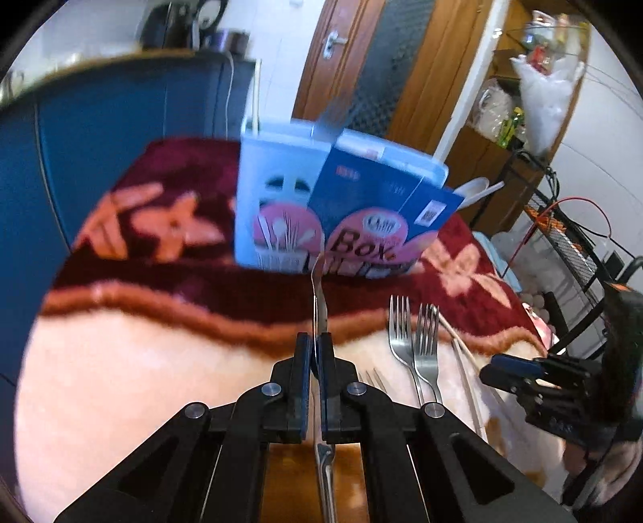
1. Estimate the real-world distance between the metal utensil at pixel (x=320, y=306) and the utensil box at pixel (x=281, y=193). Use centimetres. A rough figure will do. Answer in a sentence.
The metal utensil at pixel (x=320, y=306) and the utensil box at pixel (x=281, y=193) are 8 centimetres apart.
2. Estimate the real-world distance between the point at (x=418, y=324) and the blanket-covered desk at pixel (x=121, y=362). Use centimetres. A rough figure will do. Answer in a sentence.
The point at (x=418, y=324) and the blanket-covered desk at pixel (x=121, y=362) are 22 centimetres apart.
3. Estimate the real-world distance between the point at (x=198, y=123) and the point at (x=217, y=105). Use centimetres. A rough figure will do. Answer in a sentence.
The point at (x=198, y=123) and the point at (x=217, y=105) are 16 centimetres apart.
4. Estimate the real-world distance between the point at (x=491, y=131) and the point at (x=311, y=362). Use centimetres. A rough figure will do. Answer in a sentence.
The point at (x=491, y=131) and the point at (x=311, y=362) are 132 centimetres apart.
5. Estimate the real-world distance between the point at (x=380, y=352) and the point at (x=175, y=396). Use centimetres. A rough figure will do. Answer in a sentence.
The point at (x=380, y=352) and the point at (x=175, y=396) are 15 centimetres apart.
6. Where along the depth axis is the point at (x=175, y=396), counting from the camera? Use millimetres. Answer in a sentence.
Seen from the camera, the point at (x=175, y=396) lies at a depth of 117 millimetres.
